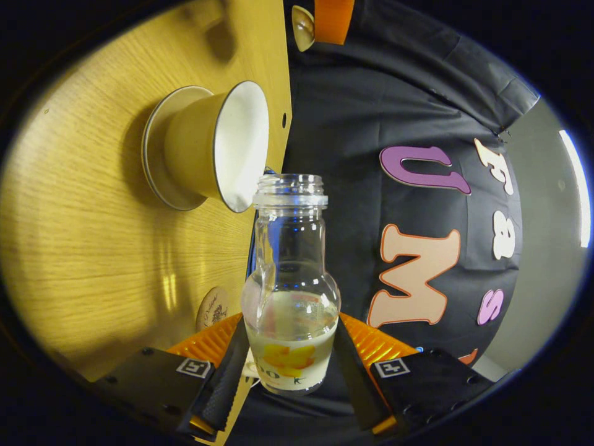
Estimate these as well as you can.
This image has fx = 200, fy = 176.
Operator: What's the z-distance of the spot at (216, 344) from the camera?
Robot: 8.1 cm
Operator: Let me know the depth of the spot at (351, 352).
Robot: 7.8 cm
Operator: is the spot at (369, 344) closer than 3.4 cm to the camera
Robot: no
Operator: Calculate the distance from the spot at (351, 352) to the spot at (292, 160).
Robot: 64.0 cm
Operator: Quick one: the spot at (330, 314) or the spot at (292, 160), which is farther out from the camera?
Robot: the spot at (292, 160)
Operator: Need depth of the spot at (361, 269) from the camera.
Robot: 54.8 cm
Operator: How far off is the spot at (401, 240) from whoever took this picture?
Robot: 54.5 cm
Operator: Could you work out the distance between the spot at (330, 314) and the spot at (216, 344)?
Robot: 6.6 cm
